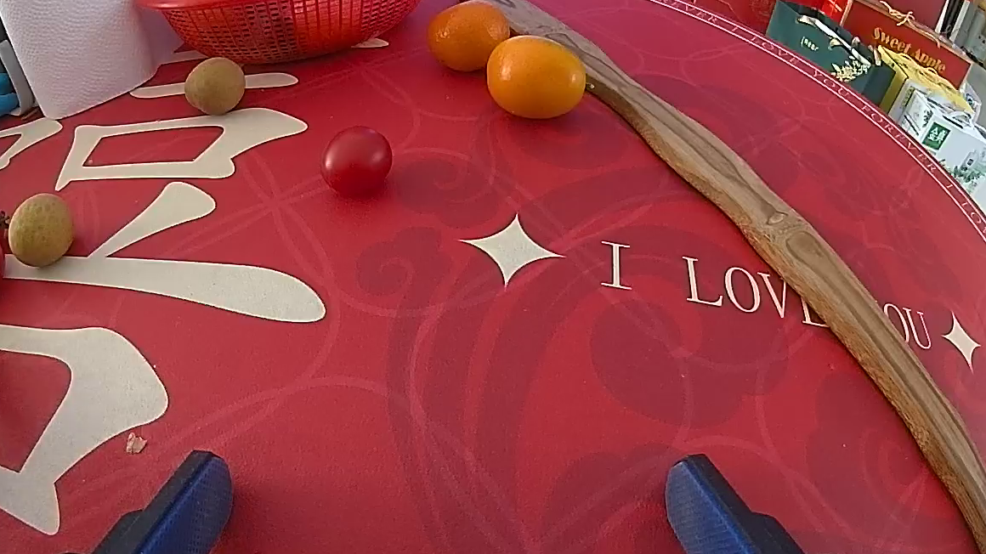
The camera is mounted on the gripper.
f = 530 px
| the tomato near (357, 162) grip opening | 2.2 centimetres. |
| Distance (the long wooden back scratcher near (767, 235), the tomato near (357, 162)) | 13.6 centimetres. |
